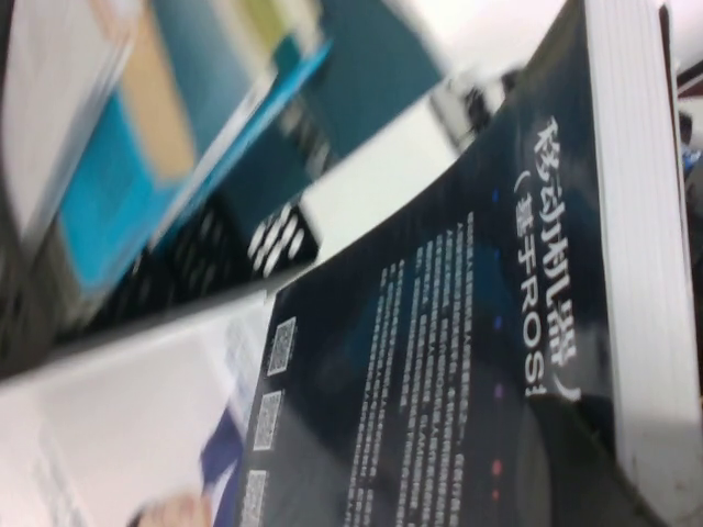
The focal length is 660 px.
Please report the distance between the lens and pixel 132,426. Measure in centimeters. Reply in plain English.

Somewhere near 47.8 cm.

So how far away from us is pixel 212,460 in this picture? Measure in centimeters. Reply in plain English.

The camera is 50.7 cm from pixel 212,460.

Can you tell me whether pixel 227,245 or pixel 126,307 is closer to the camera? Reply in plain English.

Looks like pixel 126,307.

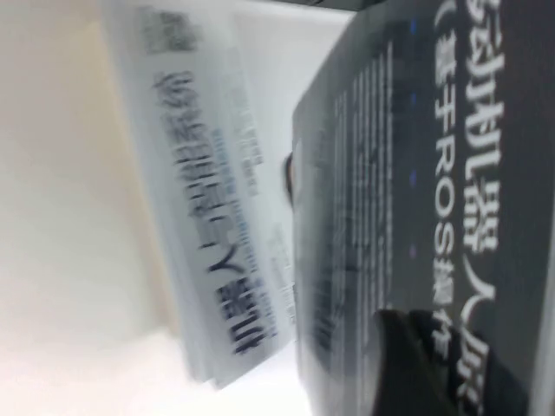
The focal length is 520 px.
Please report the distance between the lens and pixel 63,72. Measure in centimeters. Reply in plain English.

Somewhere near 30.5 cm.

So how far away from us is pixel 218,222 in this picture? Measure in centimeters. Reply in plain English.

The camera is 32.9 cm from pixel 218,222.

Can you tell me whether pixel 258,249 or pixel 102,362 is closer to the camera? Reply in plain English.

Looks like pixel 102,362.

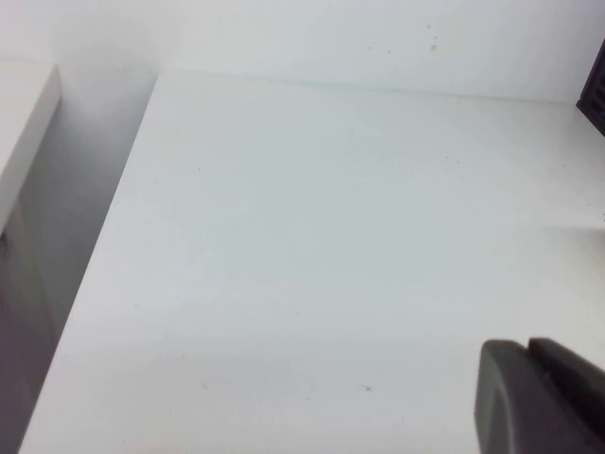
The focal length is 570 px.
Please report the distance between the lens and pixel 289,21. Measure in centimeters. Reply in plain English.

Somewhere near 53.2 cm.

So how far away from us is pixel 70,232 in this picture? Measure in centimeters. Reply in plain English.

The camera is 66.7 cm from pixel 70,232.

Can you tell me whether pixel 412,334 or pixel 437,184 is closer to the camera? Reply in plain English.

Looks like pixel 412,334.

